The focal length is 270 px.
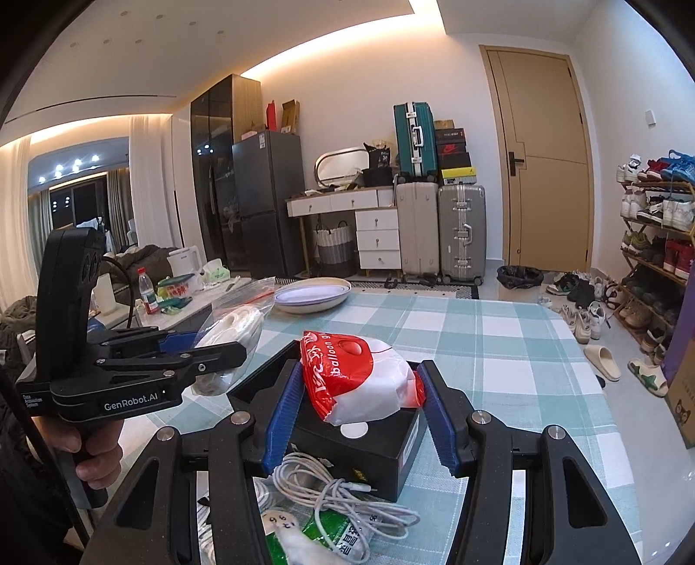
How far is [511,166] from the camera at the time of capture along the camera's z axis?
1804 mm

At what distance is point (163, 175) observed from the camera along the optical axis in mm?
2609

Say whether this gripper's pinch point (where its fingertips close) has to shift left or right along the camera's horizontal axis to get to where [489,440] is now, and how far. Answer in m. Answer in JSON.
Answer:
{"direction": "right", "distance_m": 0.037}

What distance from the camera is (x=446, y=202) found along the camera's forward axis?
5.676ft

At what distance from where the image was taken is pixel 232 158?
2265mm

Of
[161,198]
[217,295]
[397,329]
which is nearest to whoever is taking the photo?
[397,329]

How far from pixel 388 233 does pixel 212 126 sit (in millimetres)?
2366

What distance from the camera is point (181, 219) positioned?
2.805 m

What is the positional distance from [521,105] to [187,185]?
3713mm

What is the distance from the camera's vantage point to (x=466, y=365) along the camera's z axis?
0.358m

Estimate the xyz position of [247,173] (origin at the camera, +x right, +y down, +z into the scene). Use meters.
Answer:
(-1.083, -1.225, 2.185)

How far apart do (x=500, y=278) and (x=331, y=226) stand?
1719 millimetres

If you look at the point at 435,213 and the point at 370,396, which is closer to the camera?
the point at 370,396

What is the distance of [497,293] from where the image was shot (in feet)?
5.580

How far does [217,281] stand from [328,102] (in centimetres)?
211.1

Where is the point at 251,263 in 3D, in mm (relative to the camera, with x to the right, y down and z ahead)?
(-1115, -384, 2567)

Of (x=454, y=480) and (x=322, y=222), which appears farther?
(x=322, y=222)

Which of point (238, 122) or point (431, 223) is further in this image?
point (238, 122)

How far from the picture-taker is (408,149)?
171.3 cm

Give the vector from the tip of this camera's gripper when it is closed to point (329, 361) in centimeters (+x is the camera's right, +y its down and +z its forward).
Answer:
(-1.4, -1.0, -1.7)

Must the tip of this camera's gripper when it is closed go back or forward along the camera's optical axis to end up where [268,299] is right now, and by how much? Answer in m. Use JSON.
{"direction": "forward", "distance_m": 0.084}

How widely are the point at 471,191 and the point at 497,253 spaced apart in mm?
795

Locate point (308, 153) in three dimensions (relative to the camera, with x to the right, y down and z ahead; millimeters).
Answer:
(-536, -1513, 2408)

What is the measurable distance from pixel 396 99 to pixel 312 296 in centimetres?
224.2

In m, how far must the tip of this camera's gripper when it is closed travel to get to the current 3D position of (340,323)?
0.399

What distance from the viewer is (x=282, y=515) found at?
14.9 cm

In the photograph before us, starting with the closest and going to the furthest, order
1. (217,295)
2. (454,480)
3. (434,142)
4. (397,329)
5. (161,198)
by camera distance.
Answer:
(454,480) → (397,329) → (217,295) → (434,142) → (161,198)
